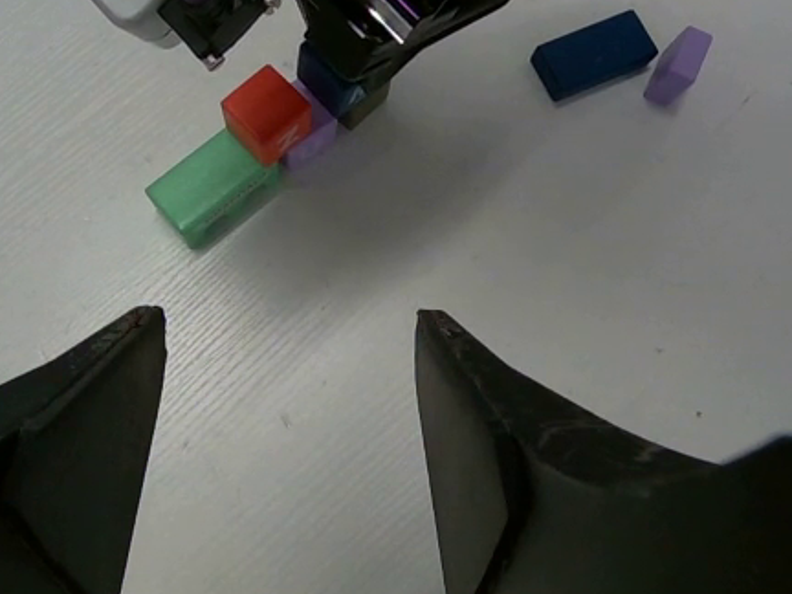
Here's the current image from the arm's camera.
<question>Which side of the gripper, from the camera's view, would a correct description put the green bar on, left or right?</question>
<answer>Left</answer>
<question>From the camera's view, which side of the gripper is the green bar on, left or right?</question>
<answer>Left</answer>
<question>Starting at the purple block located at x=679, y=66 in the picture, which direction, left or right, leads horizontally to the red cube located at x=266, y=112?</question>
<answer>Left</answer>
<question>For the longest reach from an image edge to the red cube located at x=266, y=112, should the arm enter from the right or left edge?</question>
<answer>Right</answer>
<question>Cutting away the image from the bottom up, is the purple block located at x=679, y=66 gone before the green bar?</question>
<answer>No</answer>
